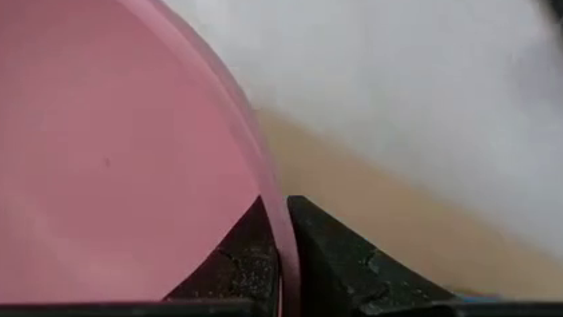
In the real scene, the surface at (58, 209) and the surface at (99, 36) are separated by 6.0 centimetres, point to point.
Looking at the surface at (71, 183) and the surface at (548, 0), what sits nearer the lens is the surface at (71, 183).
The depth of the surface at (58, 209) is 13.1 centimetres.
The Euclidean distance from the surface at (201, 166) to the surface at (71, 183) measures 4.7 centimetres.
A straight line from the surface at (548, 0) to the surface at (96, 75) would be 33.3 centimetres long.
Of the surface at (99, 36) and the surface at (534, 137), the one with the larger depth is the surface at (534, 137).
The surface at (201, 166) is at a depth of 11.1 centimetres.
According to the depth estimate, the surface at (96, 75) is 11.0 centimetres from the camera.
